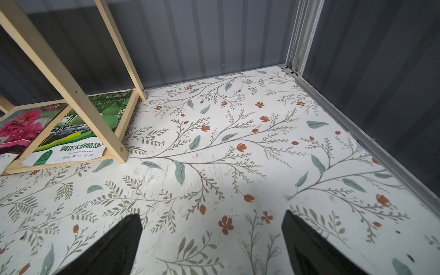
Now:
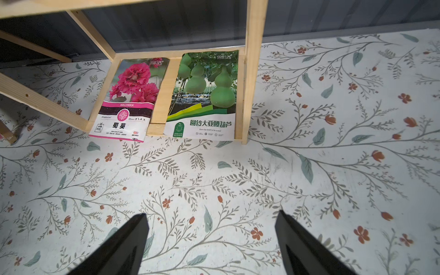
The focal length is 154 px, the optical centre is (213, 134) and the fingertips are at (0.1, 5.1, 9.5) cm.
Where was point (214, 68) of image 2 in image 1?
[105, 104]
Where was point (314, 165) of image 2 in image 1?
[188, 167]
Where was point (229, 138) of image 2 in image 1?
[99, 155]
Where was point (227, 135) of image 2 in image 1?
[98, 153]
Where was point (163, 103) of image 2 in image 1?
[42, 138]
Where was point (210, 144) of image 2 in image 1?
[86, 171]
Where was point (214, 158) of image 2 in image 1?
[86, 184]
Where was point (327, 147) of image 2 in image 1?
[200, 149]
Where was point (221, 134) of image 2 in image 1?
[91, 154]
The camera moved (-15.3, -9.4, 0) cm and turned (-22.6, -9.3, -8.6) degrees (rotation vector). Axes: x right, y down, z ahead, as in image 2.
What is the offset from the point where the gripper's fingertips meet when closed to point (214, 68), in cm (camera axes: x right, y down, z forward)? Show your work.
Match in image 1: (105, 104)
Lens distortion: small
Corrected for the turn = (105, 104) rotated by (22.6, 9.3, 8.6) degrees = (134, 22)
Shift in x = 134 - 214 = -80 px
Pixels from centre = 134 - 213 = -79 px
Depth = (focal length · move right - pixels from centre · move ahead) / shift = (154 · (-15.3) - (-79) · 0) / (-80) = (-2356.2 - 0) / (-80) = -2356.2 / (-80) = 29.5 cm
Right of the camera ≈ 0.2 cm
Down from the camera ≈ -11.8 cm
From the fingertips = (right, down, depth) - fingertips = (0.2, -11.8, 29.5) - (0.1, 5.1, 9.5) = (0.1, -16.9, 20.0) cm
Would the fingertips close on that exact spot? no
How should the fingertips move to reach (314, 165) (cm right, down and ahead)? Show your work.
Match in image 1: (188, 167)
Lens distortion: small
Corrected for the turn = (188, 167) rotated by (22.6, 9.3, 8.6) degrees = (213, 103)
Shift in x = 213 - 314 = -101 px
Pixels from centre = 213 - 213 = 0 px
Depth = (focal length · move right - pixels from centre · move ahead) / shift = (154 · (-15.3) - 0 · 0) / (-101) = (-2356.2 - 0) / (-101) = -2356.2 / (-101) = 23.3 cm
Right of the camera ≈ 15.4 cm
Down from the camera ≈ 4.3 cm
From the fingertips = (right, down, depth) - fingertips = (15.4, 4.3, 23.3) - (0.1, 5.1, 9.5) = (15.3, -0.8, 13.8) cm
Would the fingertips close on that exact spot? no
